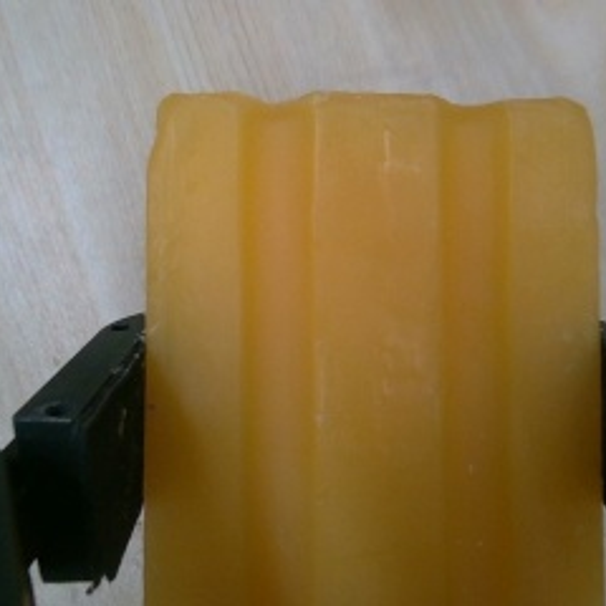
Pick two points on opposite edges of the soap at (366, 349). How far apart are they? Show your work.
Actual size ≈ 6.7 cm
Edge pixels: (147, 349), (599, 349)
Size in the image = 599 − 147 = 452 px
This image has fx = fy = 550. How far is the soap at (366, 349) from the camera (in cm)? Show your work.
Depth = focal length × actual size / size in the image = 550 × 6.7 / 452 = 8.2 cm
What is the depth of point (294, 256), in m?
0.077
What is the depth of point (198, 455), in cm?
8.0
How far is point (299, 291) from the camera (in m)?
0.077
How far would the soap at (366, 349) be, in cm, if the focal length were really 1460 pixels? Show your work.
Depth = focal length × actual size / size in the image = 1460 × 6.7 / 452 = 21.6 cm
